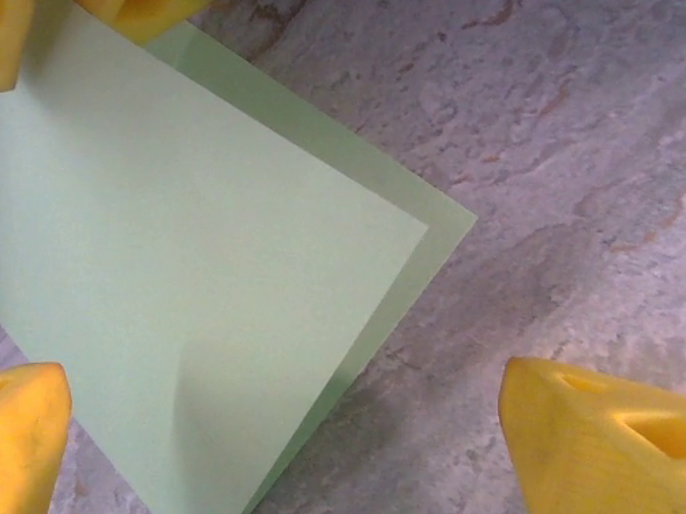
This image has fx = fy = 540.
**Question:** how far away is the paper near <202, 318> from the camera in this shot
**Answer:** About 9.3 centimetres.

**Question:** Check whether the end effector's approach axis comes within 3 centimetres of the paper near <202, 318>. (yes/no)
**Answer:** Yes.

